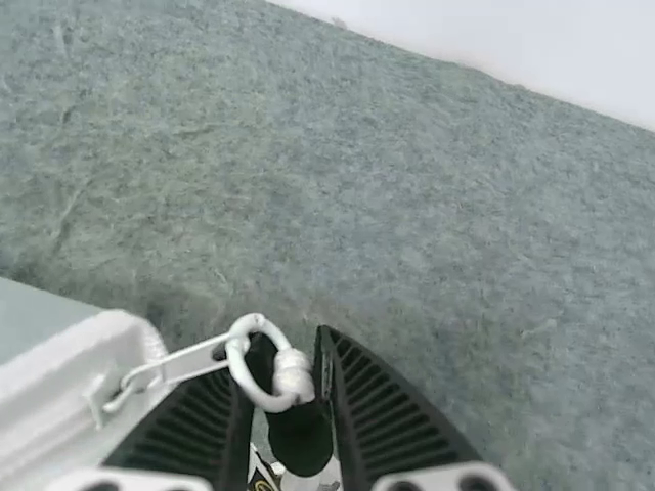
Relative to the camera, the surface at [432, 14] sits at a depth of 15.5 in.
Relative to the camera, the surface at [399, 85] sits at a depth of 15.0 in.
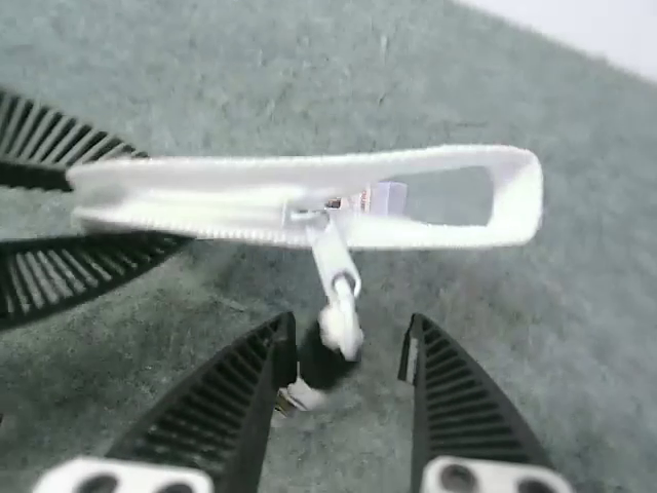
Relative to the camera, the surface at [603, 301] sits at a depth of 12.8 in.
Relative to the camera, the surface at [65, 222] sits at a depth of 12.7 in.
